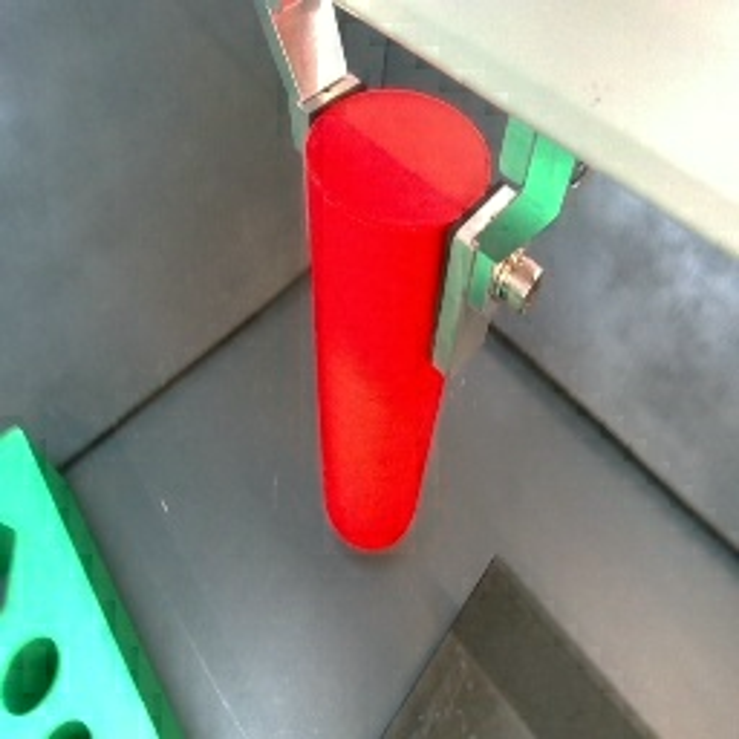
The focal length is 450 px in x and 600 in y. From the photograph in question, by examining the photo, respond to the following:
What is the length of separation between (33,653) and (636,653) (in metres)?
0.296

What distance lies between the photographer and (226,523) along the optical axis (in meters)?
0.266

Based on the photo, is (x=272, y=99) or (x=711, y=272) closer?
(x=711, y=272)

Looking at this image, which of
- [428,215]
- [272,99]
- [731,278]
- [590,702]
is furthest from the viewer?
[272,99]

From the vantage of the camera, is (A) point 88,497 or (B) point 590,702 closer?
(B) point 590,702

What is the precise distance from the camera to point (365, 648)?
239 millimetres

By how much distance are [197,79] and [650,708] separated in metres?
0.382

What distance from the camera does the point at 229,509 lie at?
27.0 cm

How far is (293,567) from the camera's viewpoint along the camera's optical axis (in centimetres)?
25.6

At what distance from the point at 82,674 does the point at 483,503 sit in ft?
0.705

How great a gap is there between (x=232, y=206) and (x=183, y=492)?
0.487ft

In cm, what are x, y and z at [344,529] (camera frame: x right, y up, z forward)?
(-0.8, -6.0, 23.0)

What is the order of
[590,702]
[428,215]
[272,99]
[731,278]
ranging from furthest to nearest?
[272,99] > [731,278] > [590,702] > [428,215]

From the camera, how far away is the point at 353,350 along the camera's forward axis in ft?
0.487

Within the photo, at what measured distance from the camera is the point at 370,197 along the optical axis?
0.120 m

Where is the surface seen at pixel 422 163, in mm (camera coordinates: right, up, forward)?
(18, 45, 129)

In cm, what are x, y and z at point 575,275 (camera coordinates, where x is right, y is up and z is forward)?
(14.7, 5.0, 30.6)

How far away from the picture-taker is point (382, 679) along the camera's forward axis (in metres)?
0.233

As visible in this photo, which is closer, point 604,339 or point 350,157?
point 350,157

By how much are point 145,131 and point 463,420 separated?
0.247 meters

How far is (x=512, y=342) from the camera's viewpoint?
1.075 ft

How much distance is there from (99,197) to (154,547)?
159 millimetres

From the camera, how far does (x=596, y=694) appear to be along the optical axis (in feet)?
0.668
